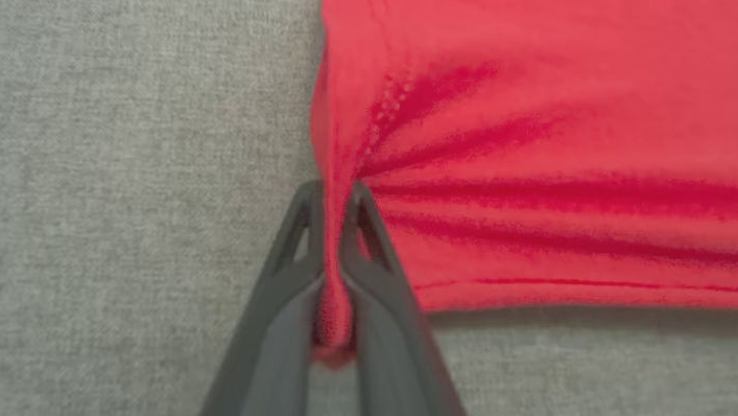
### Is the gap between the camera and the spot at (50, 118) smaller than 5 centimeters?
no

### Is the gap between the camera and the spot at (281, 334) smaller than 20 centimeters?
yes

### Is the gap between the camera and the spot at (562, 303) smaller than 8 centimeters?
no

